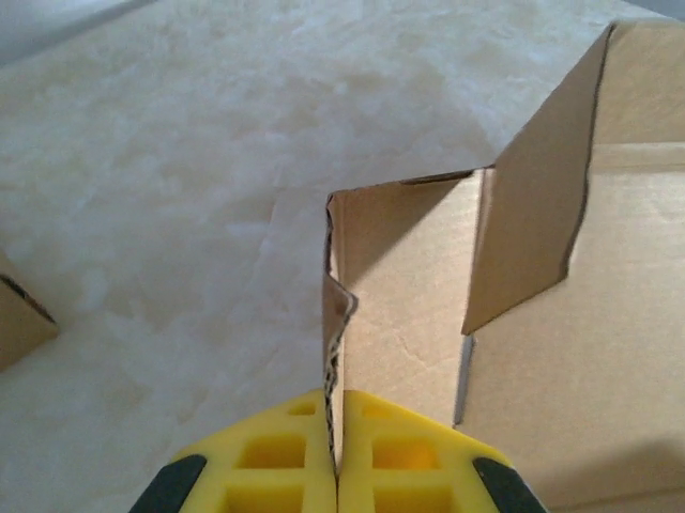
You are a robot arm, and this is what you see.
The surface at 44,73 appears at a camera distance of 33 cm.
The depth of the surface at 500,99 exceeds that of the surface at 300,370 by 14 cm.
The straight-line distance between the surface at 500,99 and the surface at 90,144 is 32 cm.
From the viewpoint of this photo, the surface at 90,144 is 29 cm away.
